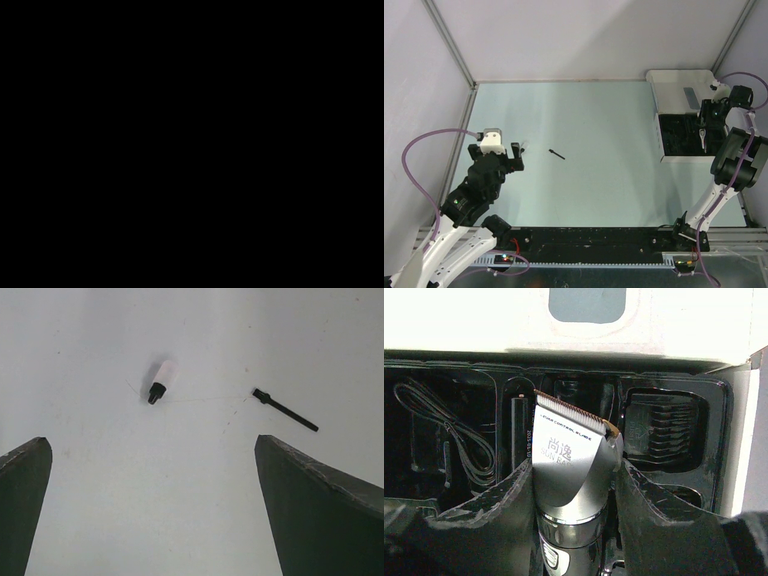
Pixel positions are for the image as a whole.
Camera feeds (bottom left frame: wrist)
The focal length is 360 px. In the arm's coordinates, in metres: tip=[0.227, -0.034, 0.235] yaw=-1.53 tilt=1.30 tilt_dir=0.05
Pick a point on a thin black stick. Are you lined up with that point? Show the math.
Thin black stick: at (284, 409)
Spot straight below the gripper: (163, 514)
Error right in the image ≈ 0.138 m
Error up in the image ≈ 0.111 m
Image right, in the arm's axes = (cos(yaw), sin(yaw)) = (cos(-1.53), sin(-1.53)) = (0.041, -0.999)
Image up, in the arm's axes = (-sin(yaw), cos(yaw)) = (0.999, 0.041)
Move = error right × image right + error up × image up = 0.138 × (0.041, -0.999) + 0.111 × (0.999, 0.041) = (0.117, -0.133) m
New position = tip + move = (0.227, -0.034) + (0.117, -0.133) = (0.344, -0.167) m
Length of the move = √(0.117² + (-0.133)²) = 0.177 m
Lined up (within 0.02 m)? 0.177 ≥ 0.02, so no
